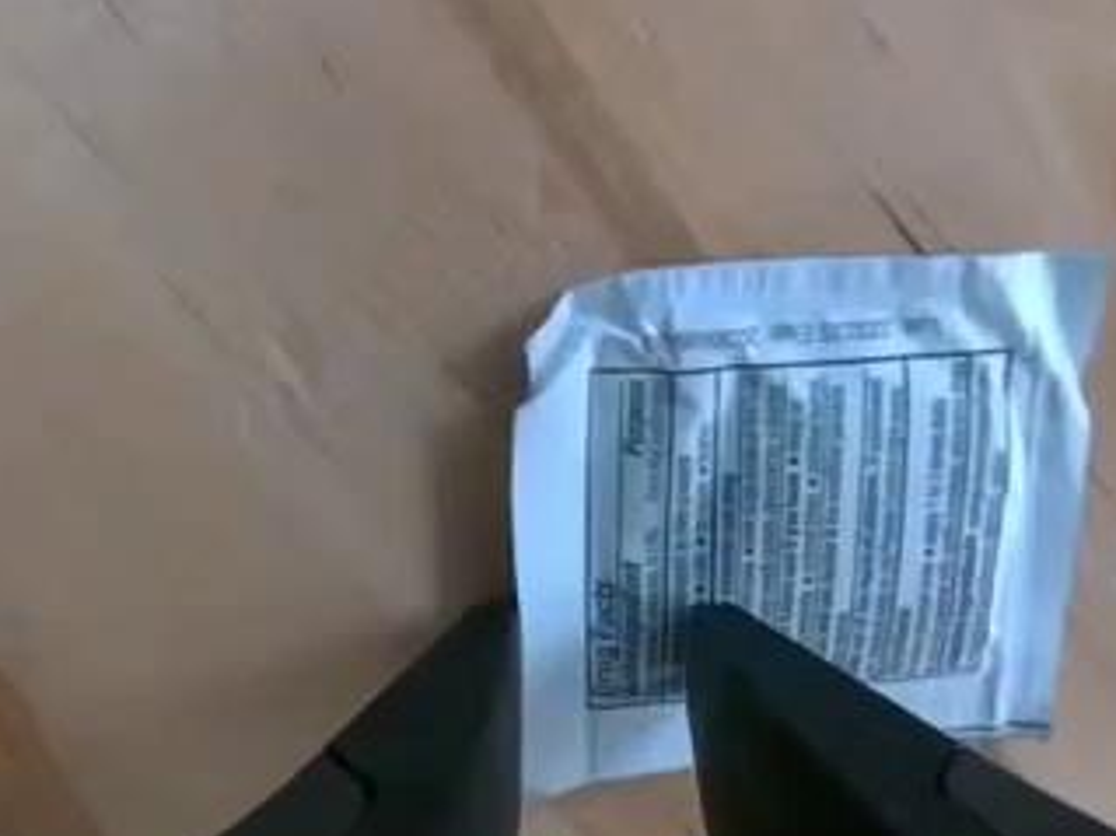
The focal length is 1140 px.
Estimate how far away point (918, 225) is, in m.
0.10
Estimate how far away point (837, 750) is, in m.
0.07
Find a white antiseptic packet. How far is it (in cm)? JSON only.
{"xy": [806, 431], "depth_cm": 10.0}
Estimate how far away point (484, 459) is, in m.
0.10
